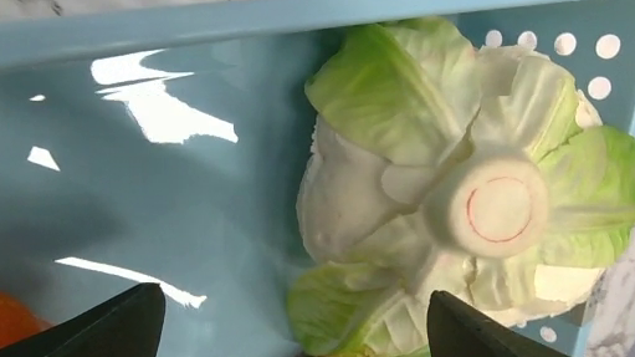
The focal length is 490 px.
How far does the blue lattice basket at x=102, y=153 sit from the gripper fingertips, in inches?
2.9
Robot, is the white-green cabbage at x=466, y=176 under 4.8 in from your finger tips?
Yes
